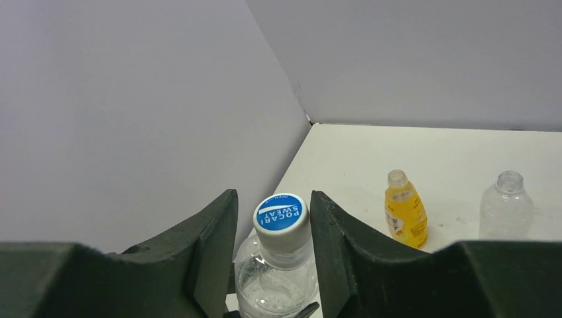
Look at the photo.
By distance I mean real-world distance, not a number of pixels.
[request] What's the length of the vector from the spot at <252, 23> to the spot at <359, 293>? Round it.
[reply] 0.80 m.
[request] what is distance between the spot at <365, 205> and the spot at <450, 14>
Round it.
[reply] 0.44 m.
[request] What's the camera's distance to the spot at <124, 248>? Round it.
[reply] 0.55 m.
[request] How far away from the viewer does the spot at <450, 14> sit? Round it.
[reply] 0.54 m.
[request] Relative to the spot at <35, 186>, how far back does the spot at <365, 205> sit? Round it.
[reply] 0.26 m.
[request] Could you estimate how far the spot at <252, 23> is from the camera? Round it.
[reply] 0.76 m.
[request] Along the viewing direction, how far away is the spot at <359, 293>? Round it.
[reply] 0.06 m.
